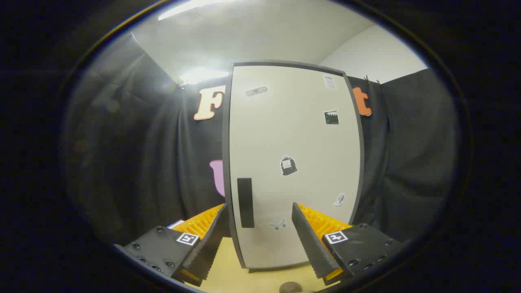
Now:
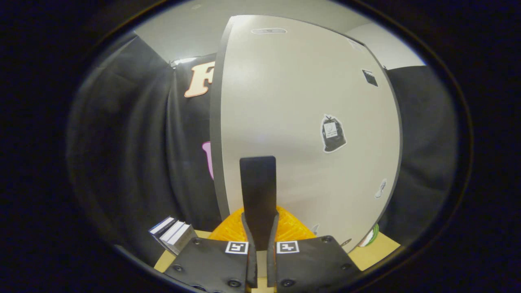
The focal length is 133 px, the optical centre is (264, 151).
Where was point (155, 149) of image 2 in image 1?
[168, 164]
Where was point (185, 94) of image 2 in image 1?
[194, 117]
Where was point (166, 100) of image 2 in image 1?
[177, 120]
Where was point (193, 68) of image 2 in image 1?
[200, 91]
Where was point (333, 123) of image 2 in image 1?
[288, 160]
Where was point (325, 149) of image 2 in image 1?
[282, 174]
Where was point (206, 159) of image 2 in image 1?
[213, 176]
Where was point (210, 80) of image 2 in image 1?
[216, 105]
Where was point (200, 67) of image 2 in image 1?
[207, 91]
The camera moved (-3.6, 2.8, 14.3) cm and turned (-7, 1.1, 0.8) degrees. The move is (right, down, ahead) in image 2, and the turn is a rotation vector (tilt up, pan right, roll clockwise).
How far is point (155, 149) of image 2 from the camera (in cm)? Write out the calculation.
Match in image 1: (168, 164)
Lens distortion: too large to triangulate
Estimated depth ≈ 58.9 cm
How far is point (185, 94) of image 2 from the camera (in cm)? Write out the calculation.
Match in image 1: (194, 117)
Lens distortion: too large to triangulate
Estimated depth ≈ 64.9 cm
